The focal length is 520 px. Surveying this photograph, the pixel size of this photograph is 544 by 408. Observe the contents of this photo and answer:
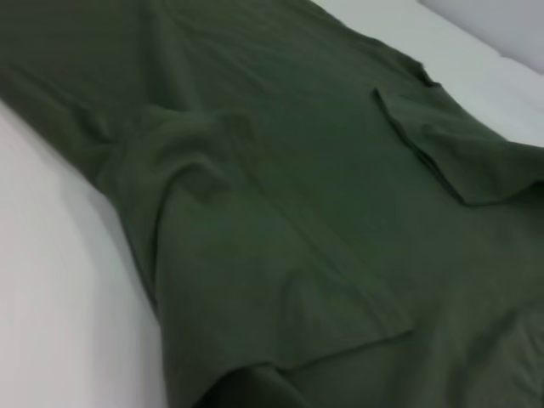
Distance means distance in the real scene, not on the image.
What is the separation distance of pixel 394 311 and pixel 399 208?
0.107 m

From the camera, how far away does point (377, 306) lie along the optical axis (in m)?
0.286

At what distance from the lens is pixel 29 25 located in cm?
41.3

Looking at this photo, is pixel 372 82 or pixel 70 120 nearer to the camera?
pixel 70 120

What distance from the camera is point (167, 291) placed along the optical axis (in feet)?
0.793

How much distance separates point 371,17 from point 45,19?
1.655 feet

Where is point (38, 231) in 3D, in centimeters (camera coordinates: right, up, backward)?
(-11.1, -1.2, -25.4)

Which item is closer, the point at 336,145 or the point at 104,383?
the point at 104,383

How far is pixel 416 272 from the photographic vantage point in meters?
0.321

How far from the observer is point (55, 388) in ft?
0.647

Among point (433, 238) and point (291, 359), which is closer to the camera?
point (291, 359)

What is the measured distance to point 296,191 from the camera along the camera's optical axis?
350mm

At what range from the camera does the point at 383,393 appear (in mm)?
242

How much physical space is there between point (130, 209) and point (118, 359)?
88 millimetres

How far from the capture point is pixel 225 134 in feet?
1.232

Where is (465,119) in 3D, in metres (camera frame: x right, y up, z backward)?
(0.201, 0.089, -0.528)

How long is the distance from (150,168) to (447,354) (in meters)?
0.192
